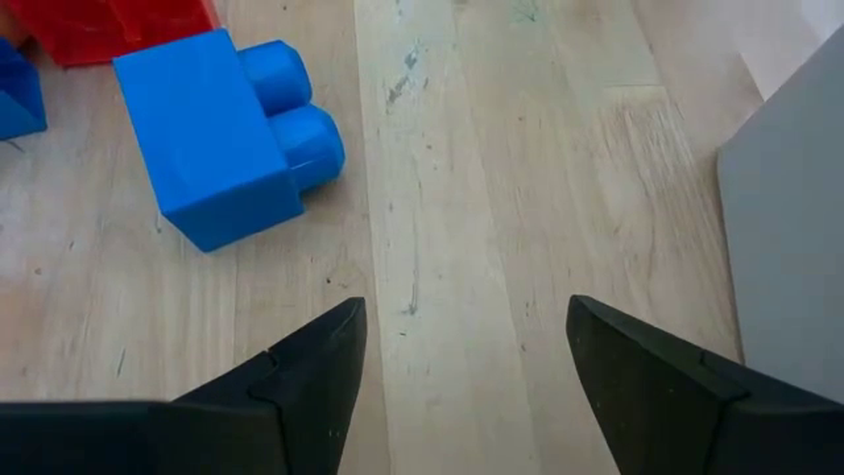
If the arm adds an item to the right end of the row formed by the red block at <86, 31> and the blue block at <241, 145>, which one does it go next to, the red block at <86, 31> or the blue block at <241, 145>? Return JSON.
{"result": "the blue block"}

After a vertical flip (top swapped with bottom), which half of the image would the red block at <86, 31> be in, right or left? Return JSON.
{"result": "left"}

